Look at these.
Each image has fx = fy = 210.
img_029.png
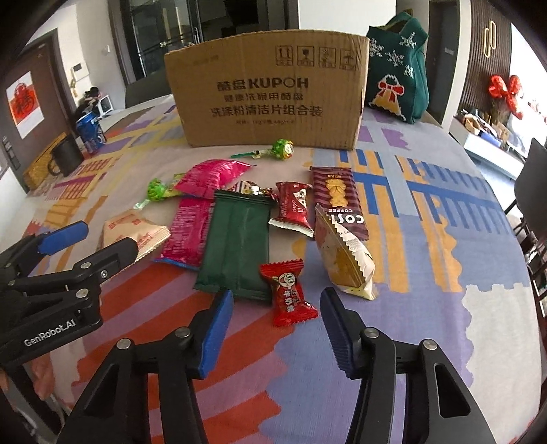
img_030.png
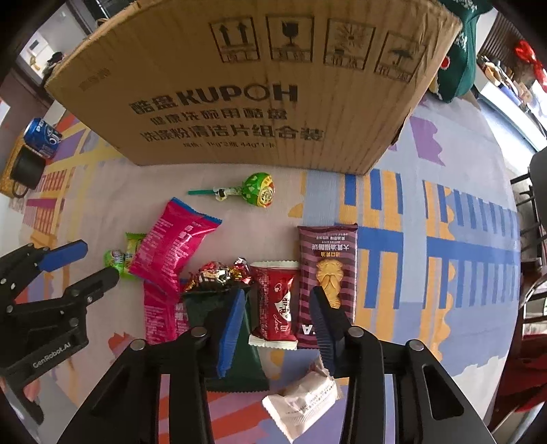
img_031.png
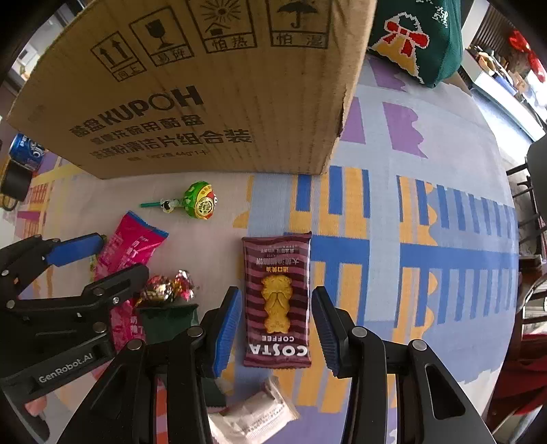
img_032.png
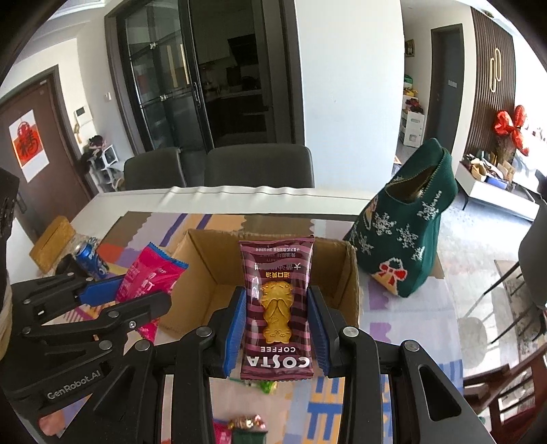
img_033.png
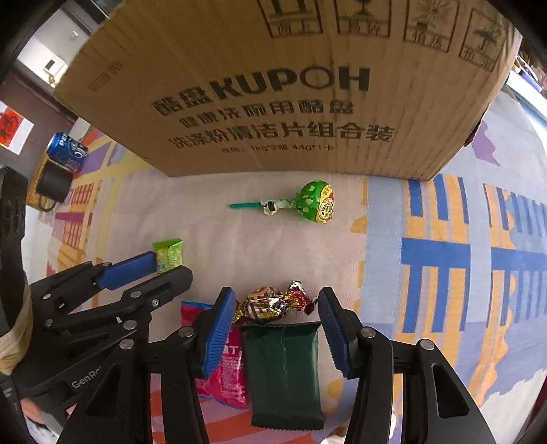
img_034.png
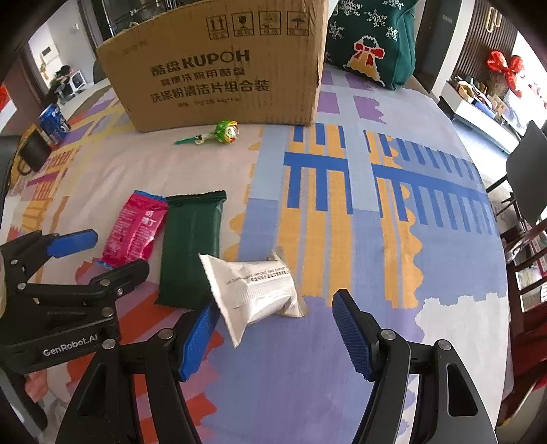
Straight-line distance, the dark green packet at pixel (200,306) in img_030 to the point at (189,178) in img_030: 11.4 cm.
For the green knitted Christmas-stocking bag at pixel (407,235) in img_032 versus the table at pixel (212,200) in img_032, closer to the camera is the green knitted Christmas-stocking bag.
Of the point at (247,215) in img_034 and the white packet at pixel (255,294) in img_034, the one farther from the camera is the point at (247,215) in img_034.
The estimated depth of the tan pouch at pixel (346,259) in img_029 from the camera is 10.0 cm.
